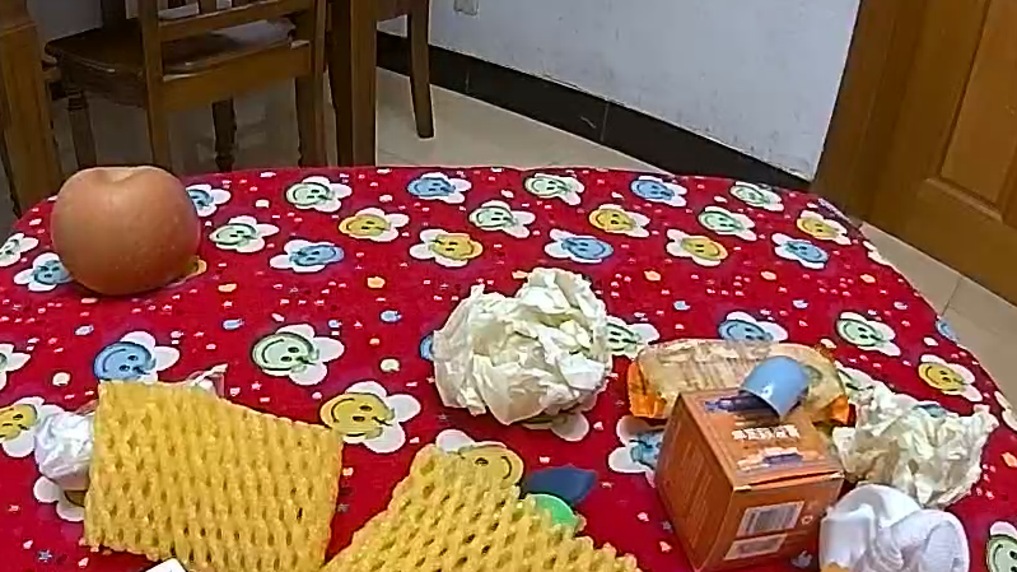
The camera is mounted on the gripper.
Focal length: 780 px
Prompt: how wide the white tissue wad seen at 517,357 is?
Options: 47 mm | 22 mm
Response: 47 mm

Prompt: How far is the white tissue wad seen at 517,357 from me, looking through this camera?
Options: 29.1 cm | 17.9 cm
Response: 29.1 cm

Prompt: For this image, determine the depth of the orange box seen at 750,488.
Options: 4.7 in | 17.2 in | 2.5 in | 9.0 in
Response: 9.0 in

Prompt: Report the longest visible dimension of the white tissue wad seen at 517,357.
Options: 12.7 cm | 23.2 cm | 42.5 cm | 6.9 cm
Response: 6.9 cm

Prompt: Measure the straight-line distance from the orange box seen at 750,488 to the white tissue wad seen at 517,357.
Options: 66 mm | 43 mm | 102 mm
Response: 102 mm

